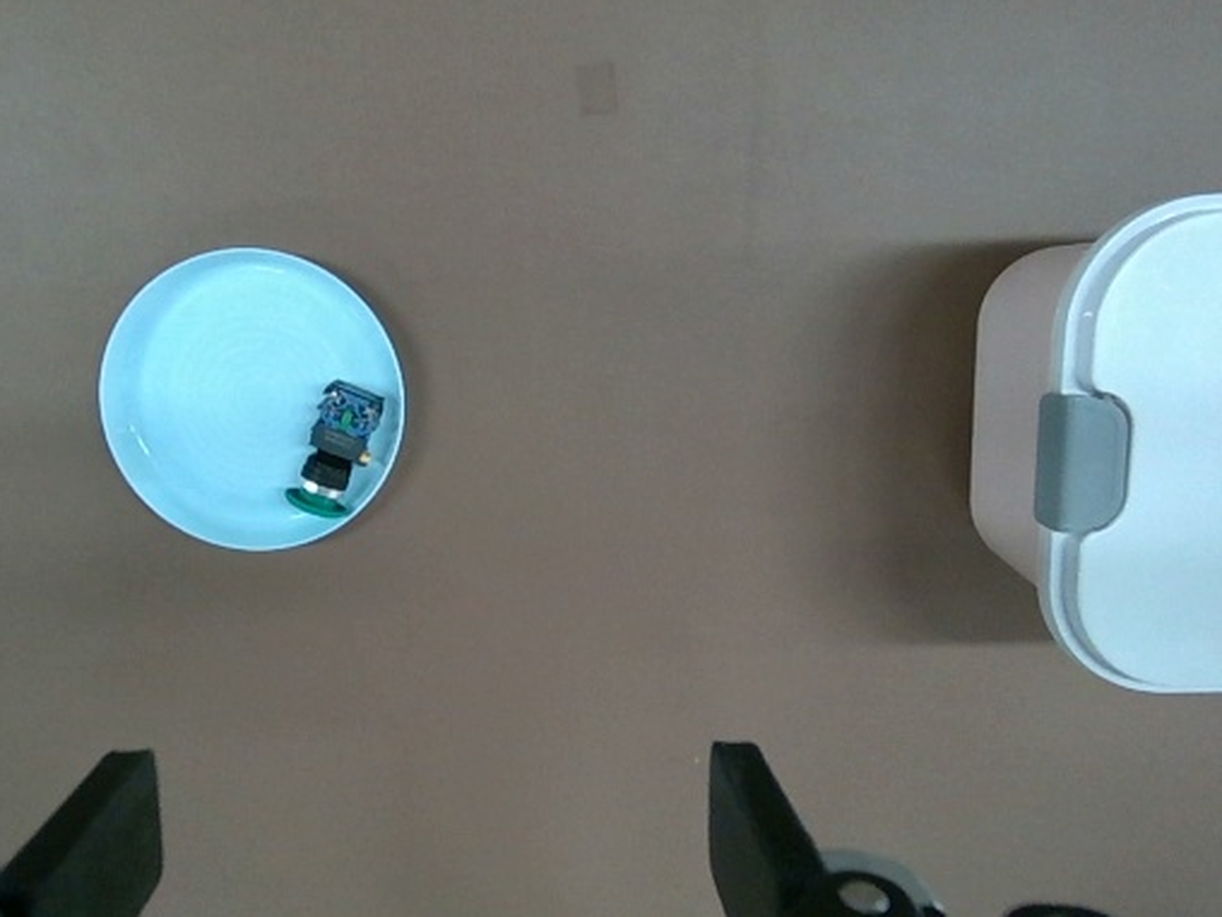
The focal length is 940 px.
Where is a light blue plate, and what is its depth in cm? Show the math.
Pixel: (227, 350)
Edge pixels: (143, 290), (359, 506)
Apparent size = sqrt((359 - 143)**2 + (506 - 290)**2) = 305 px
Actual size ~ 18.2 cm
Distance from the camera = focal length * actual size / apparent size = 940 * 18.2 / 305 = 56.1 cm
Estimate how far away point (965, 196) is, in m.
0.551
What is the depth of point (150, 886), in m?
0.144
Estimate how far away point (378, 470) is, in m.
0.567
